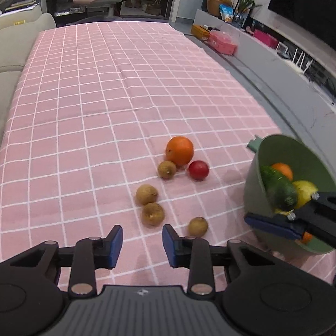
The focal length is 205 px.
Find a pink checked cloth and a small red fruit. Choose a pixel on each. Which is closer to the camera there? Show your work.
Pink checked cloth: at (113, 93), depth ≈ 39.8 cm
Small red fruit: at (198, 170), depth ≈ 29.1 cm
Comparison: 29.1 < 39.8
Closer to the camera: small red fruit
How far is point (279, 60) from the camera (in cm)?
122.9
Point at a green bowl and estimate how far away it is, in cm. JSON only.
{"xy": [253, 187], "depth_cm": 22.2}
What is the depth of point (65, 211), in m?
0.253
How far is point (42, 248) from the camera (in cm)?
8.4
